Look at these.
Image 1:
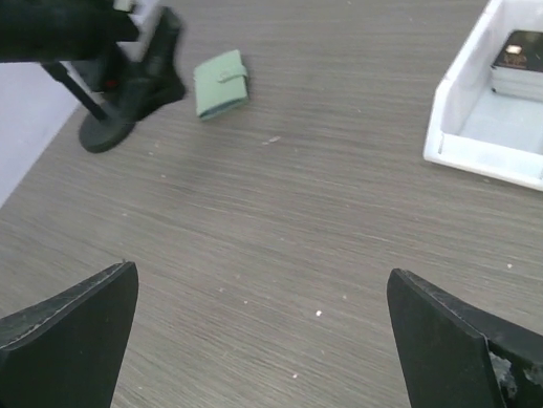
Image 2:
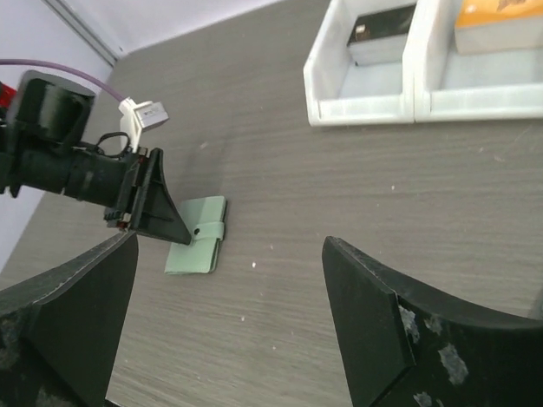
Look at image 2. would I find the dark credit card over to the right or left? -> right
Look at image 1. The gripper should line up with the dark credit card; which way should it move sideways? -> right
